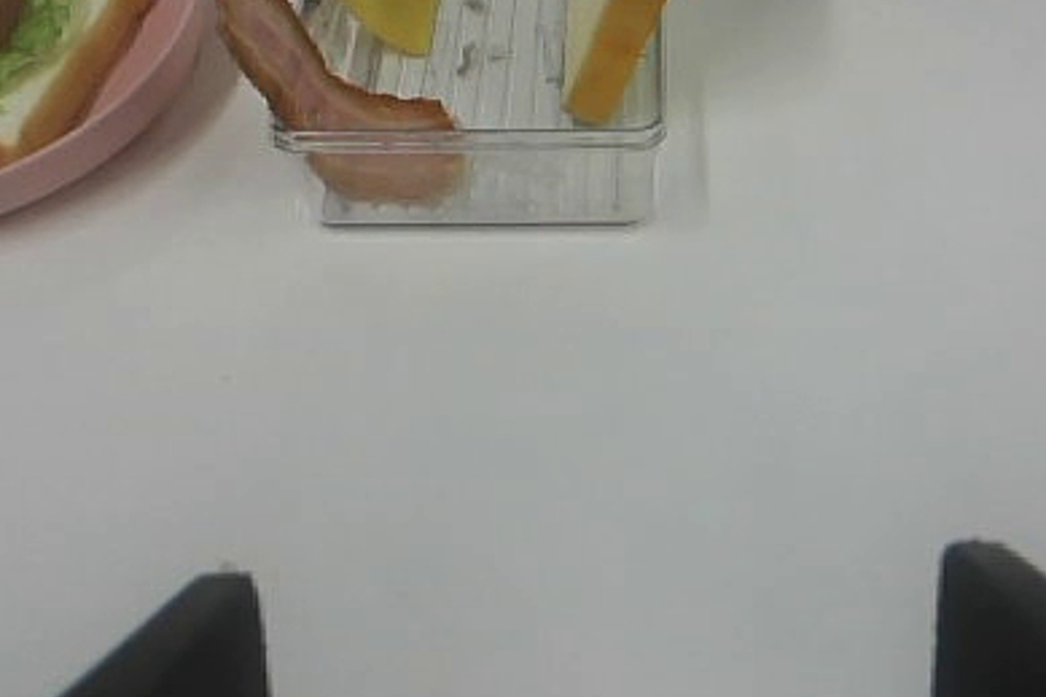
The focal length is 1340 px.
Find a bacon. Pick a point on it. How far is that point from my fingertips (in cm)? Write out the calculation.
Where the fingertips would meet: at (584, 651), depth ≈ 12.0 cm
Bacon: at (272, 47), depth ≈ 44.0 cm
Forward = object depth − fingertip depth = 44.0 − 12.0 = 32.0 cm
Right of the fingertips ≈ -10.1 cm
Down from the fingertips ≈ -11.4 cm
Total distance = √(forward² + right² + down²) = √(32.0² + (-10.1)² + (-11.4)²) = 35.4 cm
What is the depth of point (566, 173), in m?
0.45
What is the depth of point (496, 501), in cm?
40.2
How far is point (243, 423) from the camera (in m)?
0.42
